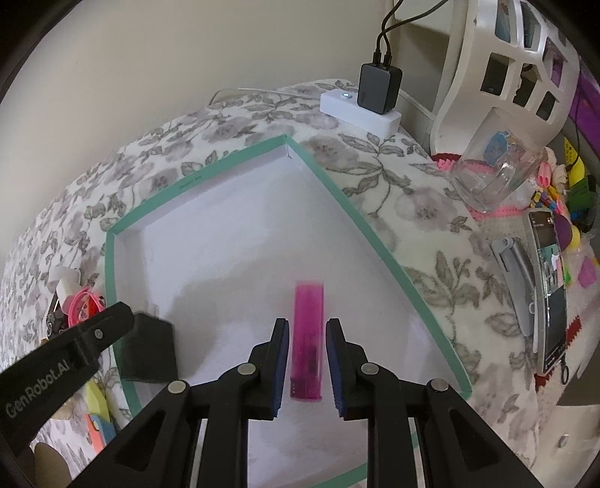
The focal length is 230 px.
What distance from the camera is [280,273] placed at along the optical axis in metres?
0.184

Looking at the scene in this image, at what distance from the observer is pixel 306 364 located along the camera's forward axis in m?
0.143

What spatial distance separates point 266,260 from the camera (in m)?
0.189

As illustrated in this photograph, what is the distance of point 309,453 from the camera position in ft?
0.409

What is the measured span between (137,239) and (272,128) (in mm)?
225

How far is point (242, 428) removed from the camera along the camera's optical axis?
0.055 m

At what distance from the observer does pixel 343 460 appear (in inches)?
4.75

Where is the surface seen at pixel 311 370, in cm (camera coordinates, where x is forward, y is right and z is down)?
(14.0, 0.4, 6.9)

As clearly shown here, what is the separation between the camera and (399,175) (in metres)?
0.230

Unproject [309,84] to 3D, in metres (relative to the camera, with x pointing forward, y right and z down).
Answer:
(0.346, 0.010, -0.347)

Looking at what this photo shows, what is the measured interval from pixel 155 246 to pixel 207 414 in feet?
0.652

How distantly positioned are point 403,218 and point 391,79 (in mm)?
174

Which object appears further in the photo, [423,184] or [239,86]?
[239,86]

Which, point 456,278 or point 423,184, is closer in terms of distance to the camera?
point 456,278

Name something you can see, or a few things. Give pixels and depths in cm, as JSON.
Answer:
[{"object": "pink lighter", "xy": [307, 338], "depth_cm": 15.1}]

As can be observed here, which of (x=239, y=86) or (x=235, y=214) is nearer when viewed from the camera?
(x=235, y=214)

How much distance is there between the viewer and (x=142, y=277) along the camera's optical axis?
191mm

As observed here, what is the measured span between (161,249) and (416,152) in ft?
1.052
